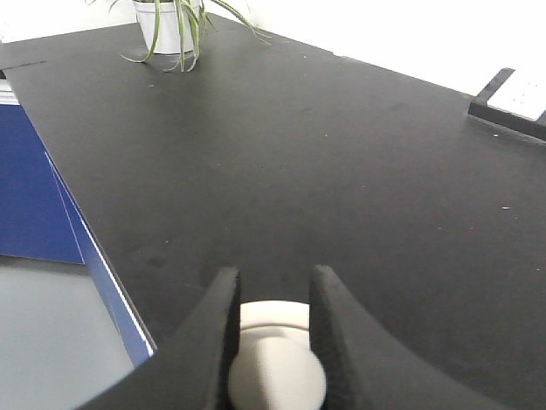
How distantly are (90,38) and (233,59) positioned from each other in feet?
1.661

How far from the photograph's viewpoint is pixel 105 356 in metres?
1.262

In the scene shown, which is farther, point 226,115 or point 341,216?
point 226,115

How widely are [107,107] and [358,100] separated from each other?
500 mm

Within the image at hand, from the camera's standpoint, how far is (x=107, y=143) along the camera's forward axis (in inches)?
28.33

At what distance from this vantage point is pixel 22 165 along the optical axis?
1238 mm

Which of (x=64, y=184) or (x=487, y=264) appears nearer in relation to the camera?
(x=487, y=264)

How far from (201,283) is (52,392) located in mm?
975

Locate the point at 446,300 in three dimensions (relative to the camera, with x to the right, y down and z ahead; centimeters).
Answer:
(16.8, 9.2, 42.5)

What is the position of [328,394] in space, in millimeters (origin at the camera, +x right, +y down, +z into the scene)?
(11, 38, 89)

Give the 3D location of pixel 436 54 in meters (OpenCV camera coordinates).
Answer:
(0.340, -0.314, 0.900)

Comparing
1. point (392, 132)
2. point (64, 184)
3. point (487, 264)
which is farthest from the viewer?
point (392, 132)

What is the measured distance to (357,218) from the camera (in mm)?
536

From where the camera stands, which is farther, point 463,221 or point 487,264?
point 463,221

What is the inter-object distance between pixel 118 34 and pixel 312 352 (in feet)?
4.750

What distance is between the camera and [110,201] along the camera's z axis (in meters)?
0.579

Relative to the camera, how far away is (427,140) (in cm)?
70.5

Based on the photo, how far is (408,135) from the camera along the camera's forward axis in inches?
28.53

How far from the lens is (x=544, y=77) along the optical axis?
0.729 metres

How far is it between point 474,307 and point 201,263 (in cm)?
27.8

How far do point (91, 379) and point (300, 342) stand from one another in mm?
1276

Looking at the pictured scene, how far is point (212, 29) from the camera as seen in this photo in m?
1.388

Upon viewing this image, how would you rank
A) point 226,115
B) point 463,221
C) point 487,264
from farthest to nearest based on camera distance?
point 226,115 > point 463,221 > point 487,264
